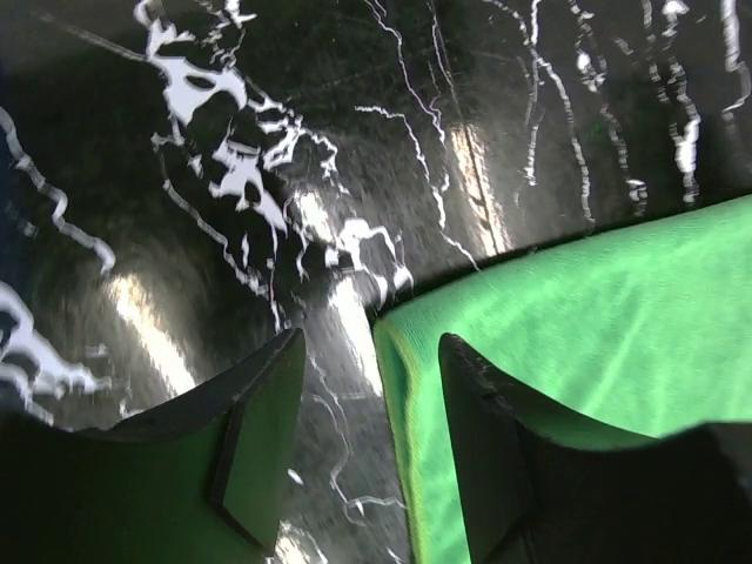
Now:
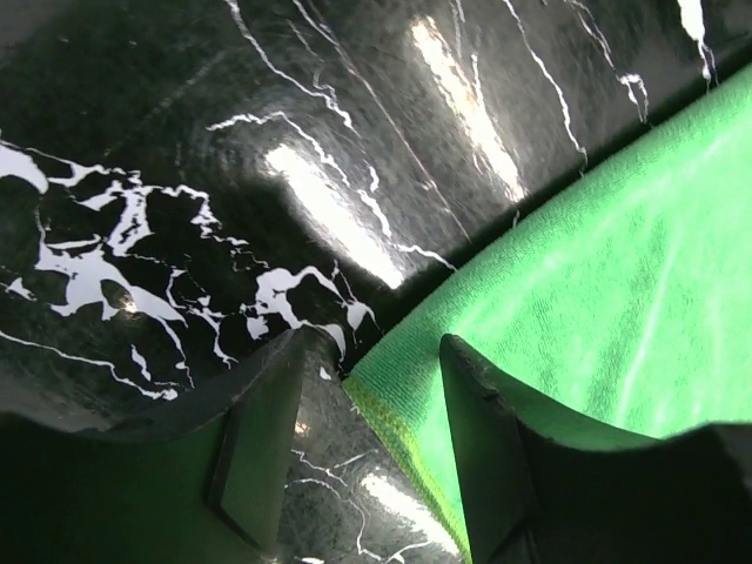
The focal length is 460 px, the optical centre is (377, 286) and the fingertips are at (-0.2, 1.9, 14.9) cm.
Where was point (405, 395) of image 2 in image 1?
[420, 344]
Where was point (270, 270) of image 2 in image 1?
[356, 219]
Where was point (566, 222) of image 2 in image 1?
[569, 261]
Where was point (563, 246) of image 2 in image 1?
[562, 279]
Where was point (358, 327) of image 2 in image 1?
[399, 287]
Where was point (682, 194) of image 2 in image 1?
[654, 278]
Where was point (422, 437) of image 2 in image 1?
[423, 387]
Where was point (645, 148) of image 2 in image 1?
[637, 232]
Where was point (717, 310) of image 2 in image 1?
[663, 386]
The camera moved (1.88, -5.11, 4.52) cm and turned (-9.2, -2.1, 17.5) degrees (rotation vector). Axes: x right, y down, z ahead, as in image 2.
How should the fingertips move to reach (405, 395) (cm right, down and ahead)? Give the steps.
Same point in image 1: (420, 344)
Lens distortion: small
Without the rotation = (420, 344) rotated by (9.2, 2.1, -17.5) degrees = (441, 253)
Shift in y = 253 - 395 = -142 px
Pixels from centre = 253 - 286 = -33 px
Depth = (focal length * move down - pixels from centre * move ahead) / shift = (460 * (-5.11) - (-33) * 4.52) / (-142) = (-2350.6 - (-149.16)) / (-142) = -2201.44 / (-142) = 15.5 cm
Right of the camera = (x - centre x) * depth / focal length = (405 - 377) * 15.5 / 460 = 0.9 cm
Down from the camera = (y - centre y) * depth / focal length = (395 - 286) * 15.5 / 460 = 3.7 cm
Offset = (right, down, depth) - fingertips = (0.9, 3.7, 15.5) - (-0.2, 1.9, 14.9) = (1.1, 1.8, 0.6) cm
If I closed now, would that point be between the fingertips? maybe
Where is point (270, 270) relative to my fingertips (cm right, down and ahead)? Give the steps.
Same point in image 1: (356, 219)
Lens distortion: small
Without the rotation = (356, 219) rotated by (9.2, 2.1, -17.5) degrees = (341, 150)
Shift in y = 150 - 270 = -120 px
Pixels from centre = 150 - 286 = -136 px
Depth = (focal length * move down - pixels from centre * move ahead) / shift = (460 * (-5.11) - (-136) * 4.52) / (-120) = (-2350.6 - (-614.72)) / (-120) = -1735.88 / (-120) = 14.5 cm
Right of the camera = (x - centre x) * depth / focal length = (270 - 377) * 14.5 / 460 = -3.4 cm
Down from the camera = (y - centre y) * depth / focal length = (270 - 286) * 14.5 / 460 = -0.5 cm
Offset = (right, down, depth) - fingertips = (-3.4, -0.5, 14.5) - (-0.2, 1.9, 14.9) = (-3.2, -2.4, -0.4) cm
If I closed now, would that point be between the fingertips? no
